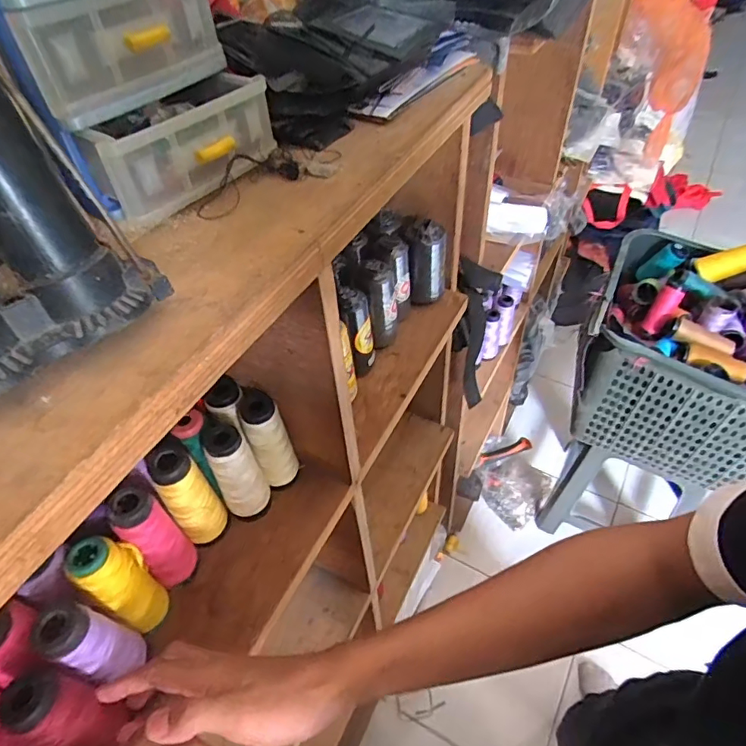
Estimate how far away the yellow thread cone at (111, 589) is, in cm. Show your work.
Edge pixels: (75, 544), (166, 616)
Physical span ≈ 9.0 cm
Span in pixels = √((166 - 75)² + (616 - 544)²) = 116 px
Focal length ≈ 500 px
Depth = focal length × physical span / span in pixels = 500 × 9.0 / 116 = 38.8 cm
